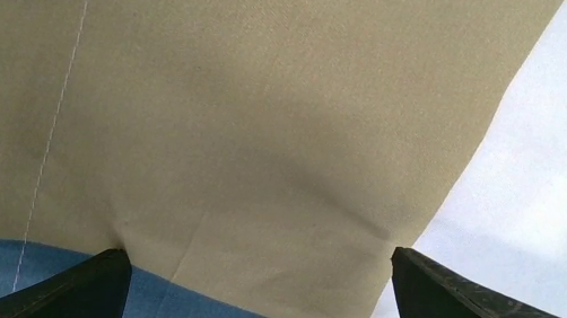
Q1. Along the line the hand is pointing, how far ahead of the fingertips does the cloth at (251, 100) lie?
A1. 2.4 cm.

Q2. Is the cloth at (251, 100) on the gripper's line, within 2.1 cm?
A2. No.

